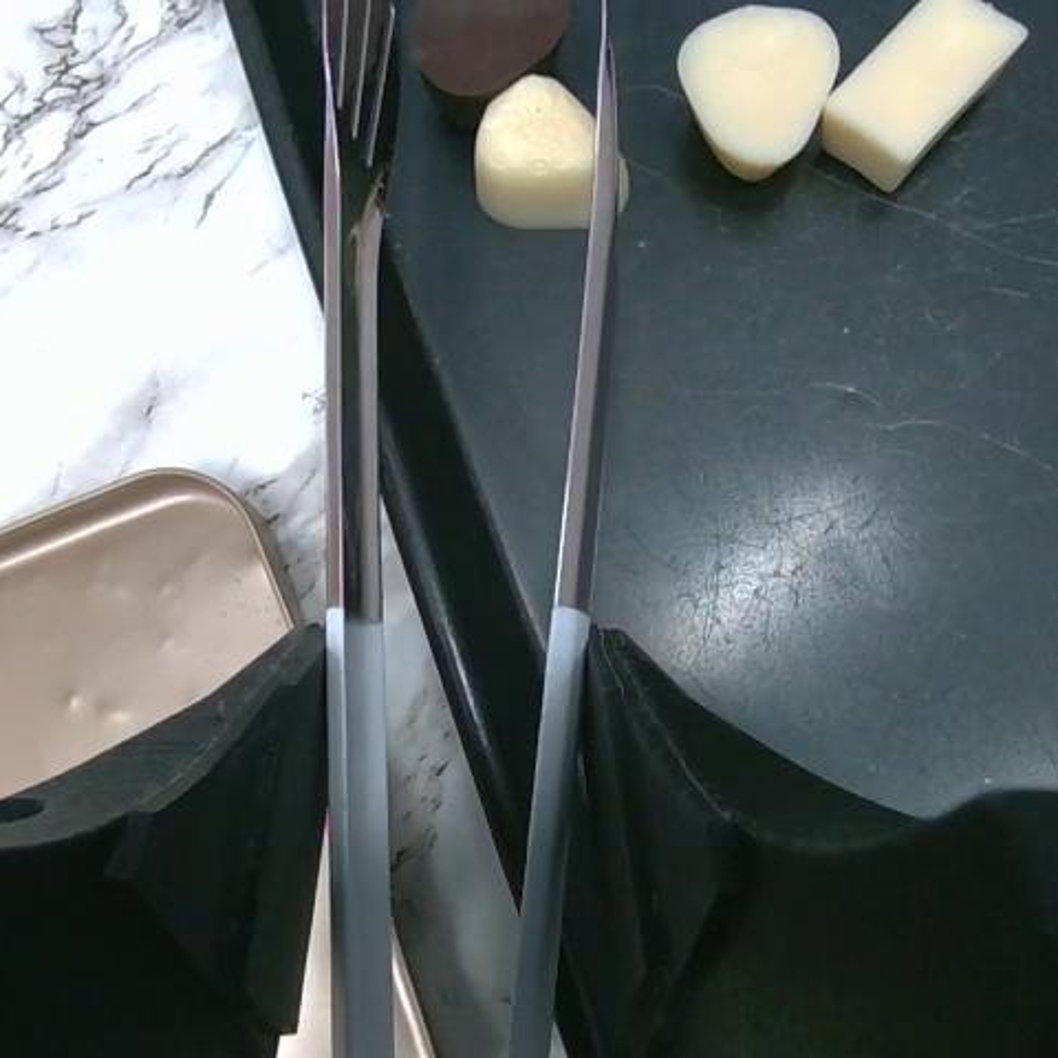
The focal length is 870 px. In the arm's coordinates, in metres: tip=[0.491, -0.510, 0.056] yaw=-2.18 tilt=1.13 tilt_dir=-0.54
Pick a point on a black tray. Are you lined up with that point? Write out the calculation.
Black tray: pixel (900, 501)
Going straight down, the gripper lands at: (463, 651)
Offset right in the image ~ 0.083 m
Offset up in the image ~ 0.030 m
Image right, in the arm's axes = (cos(yaw), sin(yaw)) = (cos(-2.18), sin(-2.18)) = (-0.572, -0.820)
Image up, in the arm's axes = (-sin(yaw), cos(yaw)) = (0.820, -0.572)
Move = offset right * image right + offset up * image up = 0.083 * (-0.572, -0.820) + 0.030 * (0.820, -0.572) = (-0.023, -0.085) m
New position = tip + move = (0.491, -0.510) + (-0.023, -0.085) = (0.468, -0.595) m
Distance to move = sqrt((-0.023)**2 + (-0.085)**2) = 0.088 m
Lined up (within 0.02 m)? 0.088 >= 0.02, so no
